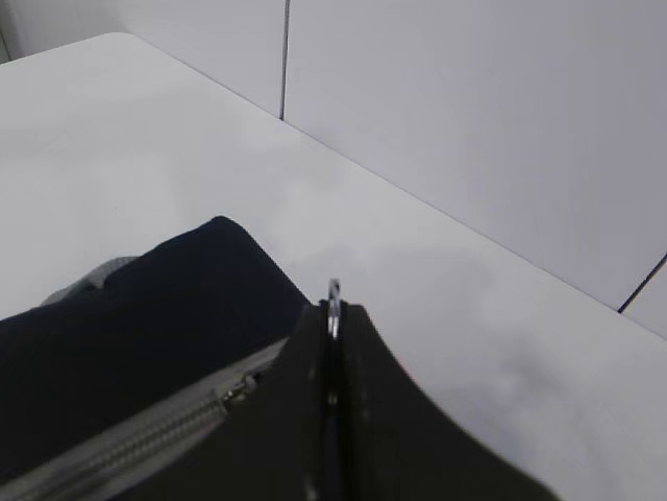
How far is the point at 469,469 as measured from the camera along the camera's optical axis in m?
0.061

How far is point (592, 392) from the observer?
390 millimetres

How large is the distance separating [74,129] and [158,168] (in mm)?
117

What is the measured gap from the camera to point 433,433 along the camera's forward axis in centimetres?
7.0

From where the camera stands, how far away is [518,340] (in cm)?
41.9

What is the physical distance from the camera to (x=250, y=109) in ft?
2.075

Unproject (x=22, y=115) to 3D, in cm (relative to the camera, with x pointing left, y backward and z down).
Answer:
(35.0, -57.6, -12.9)

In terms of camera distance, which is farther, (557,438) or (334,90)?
(334,90)

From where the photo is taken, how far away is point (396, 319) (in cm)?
42.4

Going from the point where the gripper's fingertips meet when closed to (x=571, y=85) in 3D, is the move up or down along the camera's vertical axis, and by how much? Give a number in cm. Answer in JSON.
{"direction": "up", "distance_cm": 13.2}

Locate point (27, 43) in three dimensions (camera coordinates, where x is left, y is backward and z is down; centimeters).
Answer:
(58.6, -98.0, -35.7)

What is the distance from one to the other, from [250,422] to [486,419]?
0.336m

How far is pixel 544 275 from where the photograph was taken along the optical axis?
47.3cm

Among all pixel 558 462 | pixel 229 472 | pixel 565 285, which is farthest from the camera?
pixel 565 285

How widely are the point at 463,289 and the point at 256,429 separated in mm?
402

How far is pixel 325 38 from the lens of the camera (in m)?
0.509

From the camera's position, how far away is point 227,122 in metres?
0.606

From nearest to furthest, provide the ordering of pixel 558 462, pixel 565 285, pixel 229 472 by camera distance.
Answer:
pixel 229 472 < pixel 558 462 < pixel 565 285

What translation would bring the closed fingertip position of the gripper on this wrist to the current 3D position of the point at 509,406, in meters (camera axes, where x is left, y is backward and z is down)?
(-0.128, -0.256, 0.103)

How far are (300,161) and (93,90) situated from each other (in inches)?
11.04

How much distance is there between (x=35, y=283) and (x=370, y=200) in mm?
308

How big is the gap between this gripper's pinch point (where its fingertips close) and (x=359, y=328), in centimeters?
2.0

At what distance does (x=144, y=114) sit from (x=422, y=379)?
0.438 metres

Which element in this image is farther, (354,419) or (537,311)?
(537,311)

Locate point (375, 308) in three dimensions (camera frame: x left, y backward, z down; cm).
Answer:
(-3.4, -43.0, 6.5)

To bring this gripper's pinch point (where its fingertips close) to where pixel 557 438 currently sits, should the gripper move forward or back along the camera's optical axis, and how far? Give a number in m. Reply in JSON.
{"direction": "forward", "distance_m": 0.240}

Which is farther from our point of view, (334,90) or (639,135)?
(334,90)
